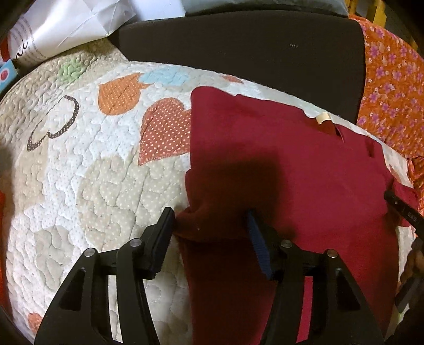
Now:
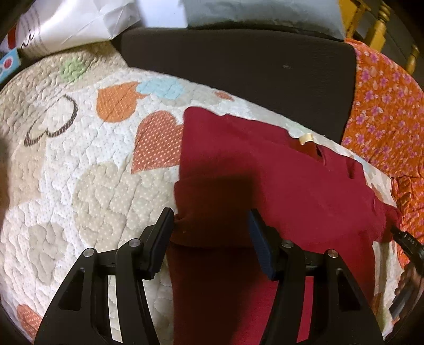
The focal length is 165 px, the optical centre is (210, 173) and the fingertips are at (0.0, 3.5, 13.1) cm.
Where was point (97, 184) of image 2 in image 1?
[102, 181]
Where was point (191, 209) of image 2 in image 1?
[204, 201]
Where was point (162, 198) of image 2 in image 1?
[174, 190]
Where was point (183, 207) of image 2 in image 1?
[194, 199]
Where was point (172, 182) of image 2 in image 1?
[184, 171]
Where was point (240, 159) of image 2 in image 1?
[256, 142]
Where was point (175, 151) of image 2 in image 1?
[186, 138]
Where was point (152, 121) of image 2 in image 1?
[158, 109]
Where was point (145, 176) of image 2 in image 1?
[154, 167]
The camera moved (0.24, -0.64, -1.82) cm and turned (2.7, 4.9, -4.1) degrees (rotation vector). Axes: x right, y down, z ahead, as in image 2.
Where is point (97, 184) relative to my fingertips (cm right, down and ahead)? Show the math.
In image 1: (102, 181)
Lens distortion: too large to triangulate
Depth ~ 14.4 cm
Right of the camera ~ -11.9 cm
Down from the camera ~ 1.2 cm
Offset = (right, down, depth) - fingertips = (-11.9, 1.2, 14.4) - (0.0, 3.5, 13.1) = (-11.9, -2.3, 1.3) cm
Between the fingers? no
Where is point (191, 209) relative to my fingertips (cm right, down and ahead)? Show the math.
In image 1: (204, 201)
Lens distortion: small
Corrected for the turn = (204, 201) rotated by (-2.7, -4.9, 4.1) degrees = (187, 208)
Disparity in x = 187 - 191 = -4 px, too small to triangulate
Depth ~ 14.3 cm
Right of the camera = (x - centre x) * depth / focal length = (191 - 210) * 14.3 / 165 = -1.6 cm
Down from the camera = (y - centre y) * depth / focal length = (209 - 173) * 14.3 / 165 = 3.1 cm
Offset = (right, down, depth) - fingertips = (-1.6, 3.1, 14.3) - (0.0, 3.5, 13.1) = (-1.6, -0.4, 1.2) cm
Between the fingers? maybe
